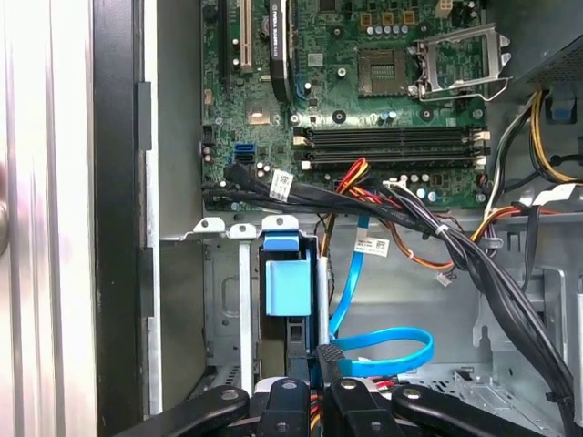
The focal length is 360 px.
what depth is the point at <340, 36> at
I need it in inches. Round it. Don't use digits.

Twelve inches.

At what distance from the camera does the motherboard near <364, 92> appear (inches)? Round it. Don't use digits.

Twelve inches.

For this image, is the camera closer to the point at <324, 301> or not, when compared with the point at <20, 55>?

Yep.

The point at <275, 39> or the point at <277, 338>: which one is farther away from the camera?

The point at <275, 39>.

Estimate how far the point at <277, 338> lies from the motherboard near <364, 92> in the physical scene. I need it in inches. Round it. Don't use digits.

Nine inches.

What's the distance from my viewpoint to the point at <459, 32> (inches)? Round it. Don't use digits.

Eleven inches.

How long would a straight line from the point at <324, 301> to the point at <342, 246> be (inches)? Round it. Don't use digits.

Six inches.

